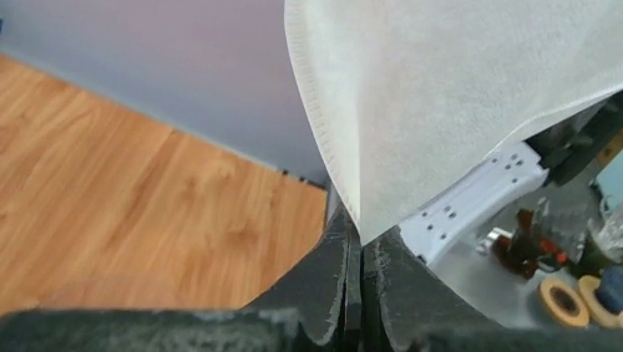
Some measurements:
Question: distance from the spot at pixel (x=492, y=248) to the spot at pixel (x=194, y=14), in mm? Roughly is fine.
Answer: 645

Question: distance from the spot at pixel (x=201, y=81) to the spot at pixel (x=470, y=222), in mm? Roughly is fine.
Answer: 486

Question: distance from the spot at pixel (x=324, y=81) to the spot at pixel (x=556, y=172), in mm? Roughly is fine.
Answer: 588

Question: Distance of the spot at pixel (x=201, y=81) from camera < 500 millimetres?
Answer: No.

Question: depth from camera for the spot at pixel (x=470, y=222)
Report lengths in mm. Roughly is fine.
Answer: 602

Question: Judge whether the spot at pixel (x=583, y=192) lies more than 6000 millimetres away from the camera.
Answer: No.

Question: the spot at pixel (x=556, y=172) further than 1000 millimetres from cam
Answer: No.

